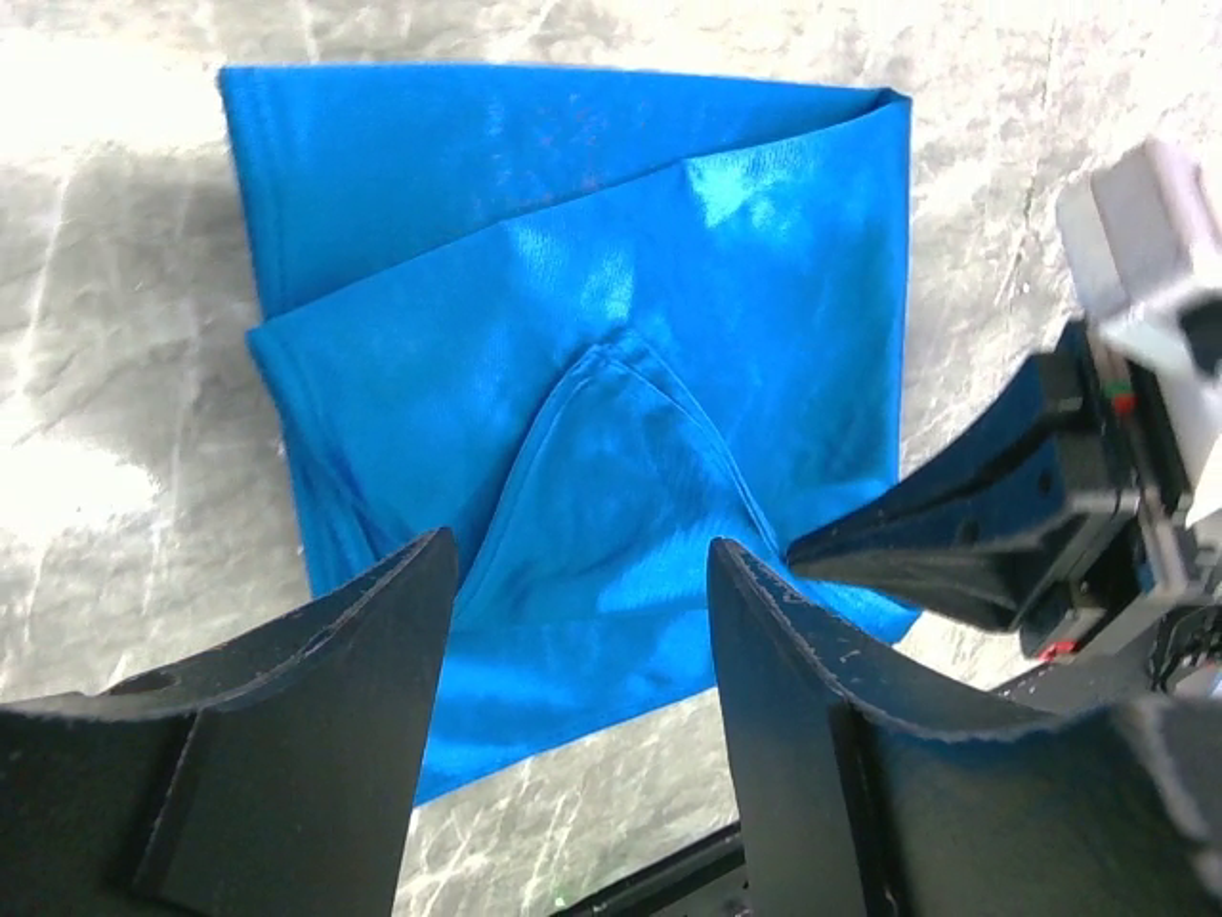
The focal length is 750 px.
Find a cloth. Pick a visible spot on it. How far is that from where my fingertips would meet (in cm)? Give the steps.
Where the fingertips would meet: pixel (578, 552), depth ≈ 14.9 cm
Cloth: pixel (583, 325), depth ≈ 24.6 cm
Ahead = object depth - fingertip depth = 24.6 - 14.9 = 9.7 cm
Right of the fingertips ≈ -0.2 cm
Down from the fingertips ≈ -6.3 cm
Distance = √(ahead² + right² + down²) = √(9.7² + (-0.2)² + (-6.3)²) = 11.6 cm
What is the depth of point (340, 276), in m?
0.206
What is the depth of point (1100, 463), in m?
0.187
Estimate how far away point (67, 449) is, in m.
0.190
